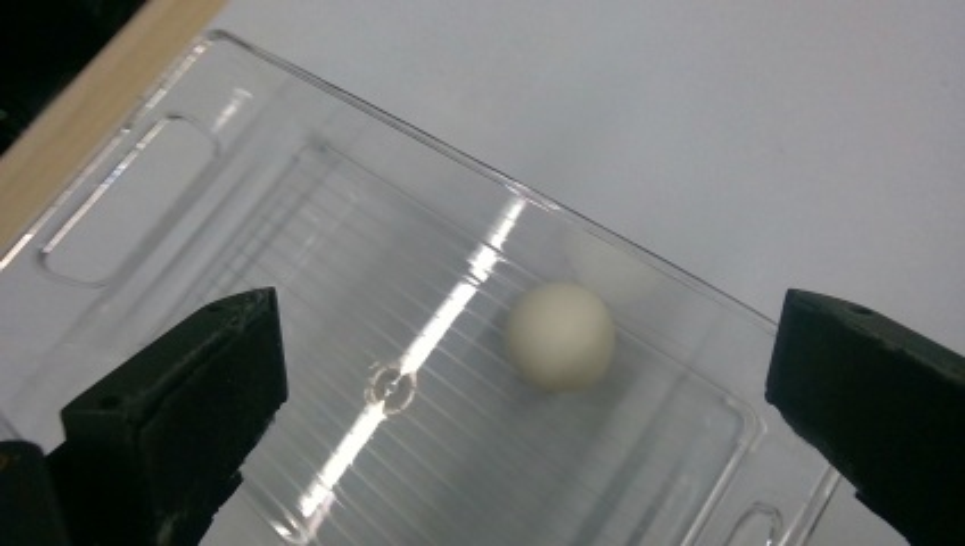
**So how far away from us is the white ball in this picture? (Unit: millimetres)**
That's 172 mm.

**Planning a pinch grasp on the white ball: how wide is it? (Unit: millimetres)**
The white ball: about 38 mm.

